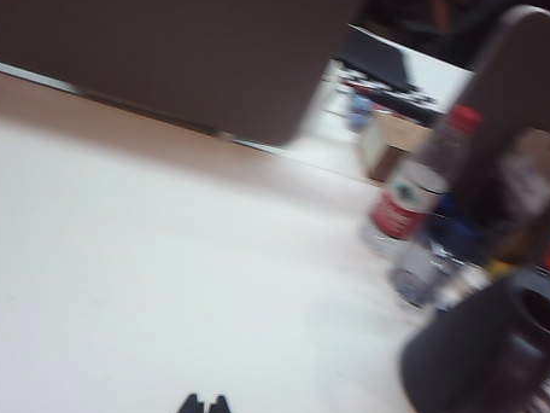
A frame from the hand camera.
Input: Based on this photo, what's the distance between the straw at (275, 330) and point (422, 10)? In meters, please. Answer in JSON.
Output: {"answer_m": null}
Input: the depth at the bottle at (415, 195)? In meters, please. Answer in JSON.
Output: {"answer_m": 0.752}
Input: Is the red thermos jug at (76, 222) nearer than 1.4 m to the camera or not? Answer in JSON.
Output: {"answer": null}
